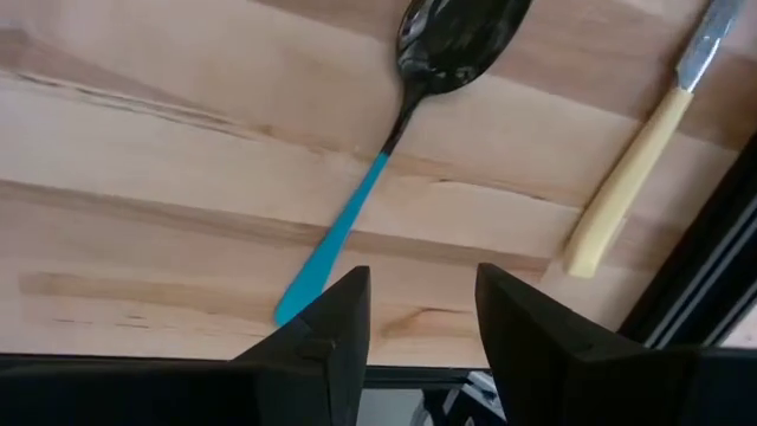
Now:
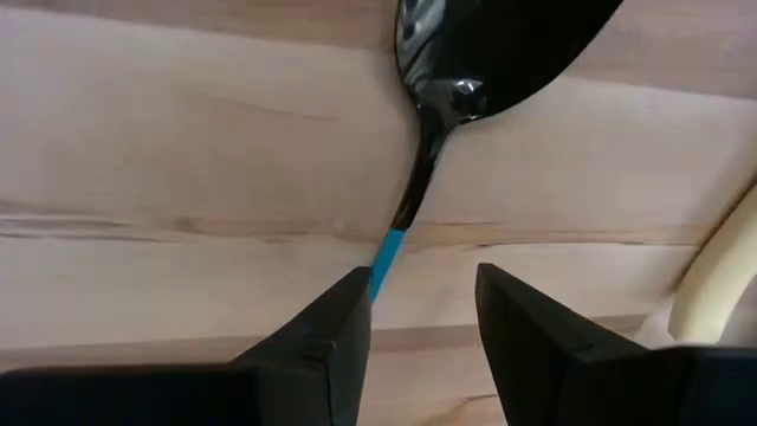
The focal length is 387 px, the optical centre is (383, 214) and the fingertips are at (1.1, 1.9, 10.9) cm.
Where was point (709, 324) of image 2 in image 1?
[587, 261]
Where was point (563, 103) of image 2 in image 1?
[492, 94]
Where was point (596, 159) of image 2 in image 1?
[514, 133]
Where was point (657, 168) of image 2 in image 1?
[552, 146]
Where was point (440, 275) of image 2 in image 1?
[412, 196]
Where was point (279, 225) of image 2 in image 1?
[319, 141]
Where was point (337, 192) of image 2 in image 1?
[351, 125]
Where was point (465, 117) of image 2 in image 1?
[430, 91]
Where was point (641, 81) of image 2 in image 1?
[541, 87]
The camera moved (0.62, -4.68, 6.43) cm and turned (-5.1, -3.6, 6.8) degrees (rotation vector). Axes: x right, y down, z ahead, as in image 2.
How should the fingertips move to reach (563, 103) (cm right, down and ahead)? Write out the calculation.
Same point in image 1: (492, 94)
Lens distortion: small
With the camera's turn undone = (492, 94) rotated by (5.1, 3.6, -6.8) degrees = (505, 38)
Parallax in y = 38 - 103 = -65 px
Pixels from centre = 38 - 214 = -176 px
Depth = (focal length × move down - pixels from centre × move ahead) / parallax = (387 × (-4.68) - (-176) × 6.43) / (-65) = (-1811.16 - (-1131.68)) / (-65) = -679.48 / (-65) = 10.5 cm
Right of the camera = (x - centre x) × depth / focal length = (563 - 383) × 10.5 / 387 = 4.9 cm
Down from the camera = (y - centre y) × depth / focal length = (103 - 214) × 10.5 / 387 = -3.0 cm
Offset = (right, down, depth) - fingertips = (4.9, -3.0, 10.5) - (1.1, 1.9, 10.9) = (3.8, -4.9, -0.4) cm
Between the fingers? no
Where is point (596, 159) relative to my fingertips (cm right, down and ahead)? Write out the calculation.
Same point in image 1: (514, 133)
Lens distortion: small
With the camera's turn undone = (514, 133) rotated by (5.1, 3.6, -6.8) degrees = (532, 77)
Parallax in y = 77 - 159 = -82 px
Pixels from centre = 77 - 214 = -137 px
Depth = (focal length × move down - pixels from centre × move ahead) / parallax = (387 × (-4.68) - (-137) × 6.43) / (-82) = (-1811.16 - (-880.91)) / (-82) = -930.25 / (-82) = 11.3 cm
Right of the camera = (x - centre x) × depth / focal length = (596 - 383) × 11.3 / 387 = 6.2 cm
Down from the camera = (y - centre y) × depth / focal length = (159 - 214) × 11.3 / 387 = -1.6 cm
Offset = (right, down, depth) - fingertips = (6.2, -1.6, 11.3) - (1.1, 1.9, 10.9) = (5.1, -3.5, 0.4) cm
Between the fingers? no
